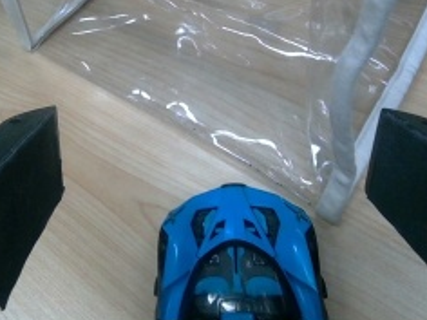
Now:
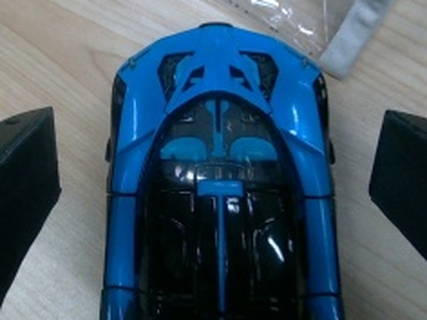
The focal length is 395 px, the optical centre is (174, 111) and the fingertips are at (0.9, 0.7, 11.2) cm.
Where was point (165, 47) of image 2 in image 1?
[196, 204]
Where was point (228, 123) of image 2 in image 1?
[244, 265]
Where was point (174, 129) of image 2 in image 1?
[204, 269]
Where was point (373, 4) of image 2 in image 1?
[345, 172]
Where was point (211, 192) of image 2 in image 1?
out of view
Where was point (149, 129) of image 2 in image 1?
[186, 270]
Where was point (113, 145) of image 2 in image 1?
[159, 283]
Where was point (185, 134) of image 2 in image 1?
[212, 274]
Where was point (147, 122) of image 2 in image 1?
[184, 264]
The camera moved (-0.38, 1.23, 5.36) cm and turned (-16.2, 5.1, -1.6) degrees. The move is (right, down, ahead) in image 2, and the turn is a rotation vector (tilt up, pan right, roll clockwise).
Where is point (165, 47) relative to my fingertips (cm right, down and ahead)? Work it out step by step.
Match in image 1: (196, 204)
Lens distortion: small
Without the rotation = (196, 204) rotated by (16.2, -5.1, 1.6) degrees = (159, 91)
Shift in y = 91 - 47 = 44 px
Pixels from centre = 91 - 111 = -20 px
Depth = (focal length * move down - pixels from centre * move ahead) / shift = (395 * 1.23 - (-20) * 5.36) / 44 = (485.85 - (-107.2)) / 44 = 593.05 / 44 = 13.5 cm
Right of the camera = (x - centre x) * depth / focal length = (165 - 174) * 13.5 / 395 = -0.3 cm
Down from the camera = (y - centre y) * depth / focal length = (47 - 111) * 13.5 / 395 = -2.2 cm
From the fingertips = (right, down, depth) - fingertips = (-0.3, -2.2, 13.5) - (0.9, 0.7, 11.2) = (-1.2, -2.9, 2.3) cm
Between the fingers? no
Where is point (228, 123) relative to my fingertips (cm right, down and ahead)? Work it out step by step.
Match in image 1: (244, 265)
Lens distortion: small
Without the rotation = (244, 265) rotated by (16.2, -5.1, 1.6) degrees = (202, 146)
Shift in x = 202 - 228 = -26 px
Pixels from centre = 202 - 174 = 28 px
Depth = (focal length * move right - pixels from centre * move ahead) / shift = (395 * (-0.38) - 28 * 5.36) / (-26) = (-150.1 - 150.08) / (-26) = -300.18 / (-26) = 11.5 cm
Right of the camera = (x - centre x) * depth / focal length = (228 - 174) * 11.5 / 395 = 1.6 cm
Down from the camera = (y - centre y) * depth / focal length = (123 - 111) * 11.5 / 395 = 0.3 cm
From the fingertips = (right, down, depth) - fingertips = (1.6, 0.3, 11.5) - (0.9, 0.7, 11.2) = (0.7, -0.4, 0.3) cm
Between the fingers? yes
